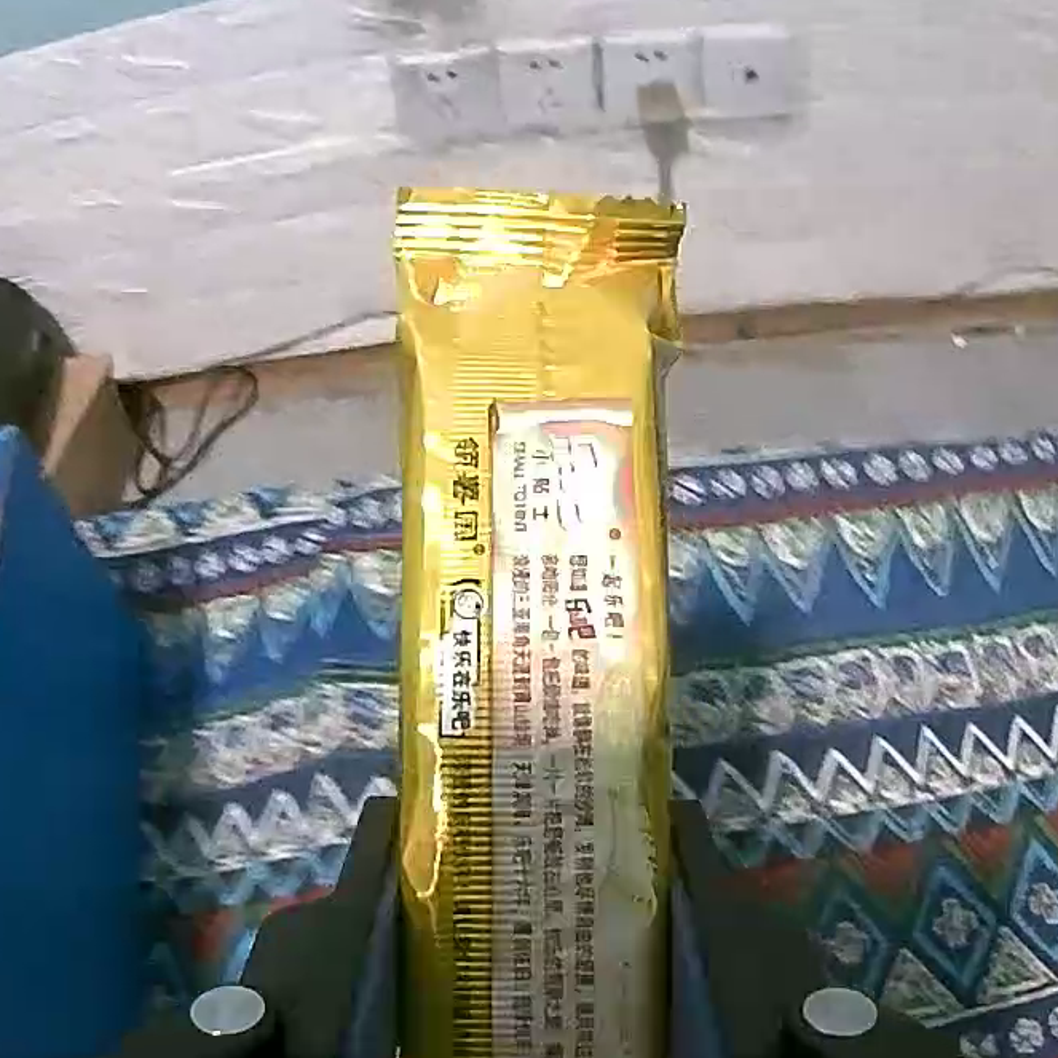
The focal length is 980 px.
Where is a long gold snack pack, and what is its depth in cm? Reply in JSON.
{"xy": [533, 307], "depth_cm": 12.6}
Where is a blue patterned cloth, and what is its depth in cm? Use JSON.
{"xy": [950, 675], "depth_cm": 31.3}
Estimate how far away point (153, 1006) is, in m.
0.26
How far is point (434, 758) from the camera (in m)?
0.10
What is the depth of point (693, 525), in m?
0.34
